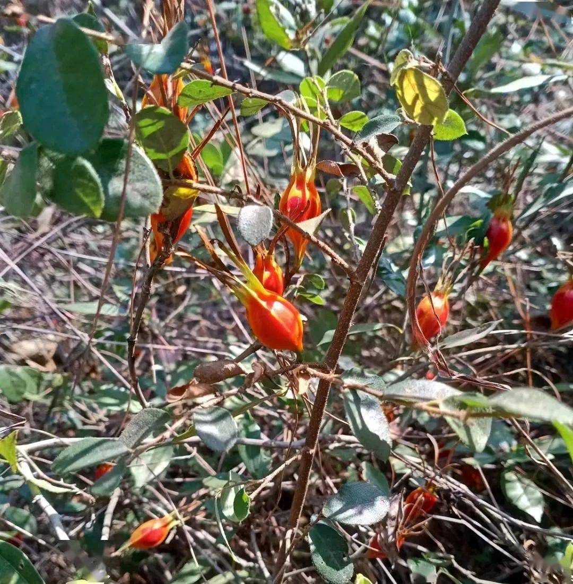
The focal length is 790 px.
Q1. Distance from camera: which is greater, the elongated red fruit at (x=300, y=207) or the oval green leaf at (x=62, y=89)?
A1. elongated red fruit

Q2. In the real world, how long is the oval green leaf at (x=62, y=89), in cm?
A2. 3.2

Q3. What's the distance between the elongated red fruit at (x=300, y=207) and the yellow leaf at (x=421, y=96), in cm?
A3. 6.2

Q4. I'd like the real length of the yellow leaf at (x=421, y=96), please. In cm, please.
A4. 1.8

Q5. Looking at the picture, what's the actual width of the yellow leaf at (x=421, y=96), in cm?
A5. 1.2

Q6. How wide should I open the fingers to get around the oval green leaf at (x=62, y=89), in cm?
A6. 2.2

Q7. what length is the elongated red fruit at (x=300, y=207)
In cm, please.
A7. 3.4

